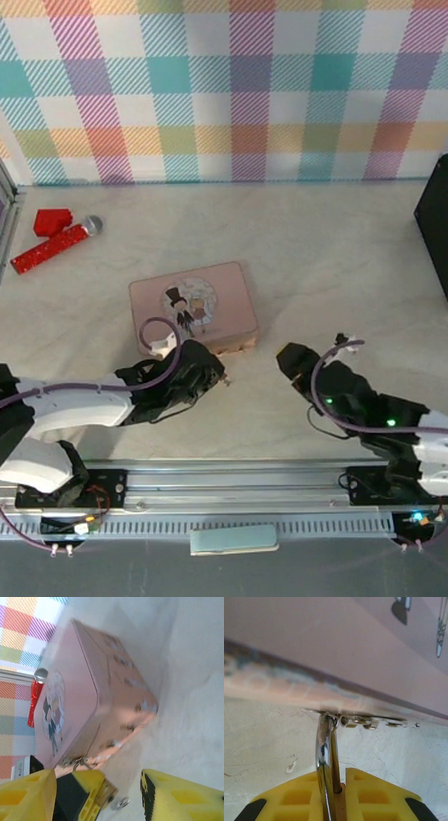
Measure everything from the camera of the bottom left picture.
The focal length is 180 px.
Prompt: Compute the lateral displacement of the padlock near (109, 795) from the center of the fingertips.
Response: Right 15 mm.

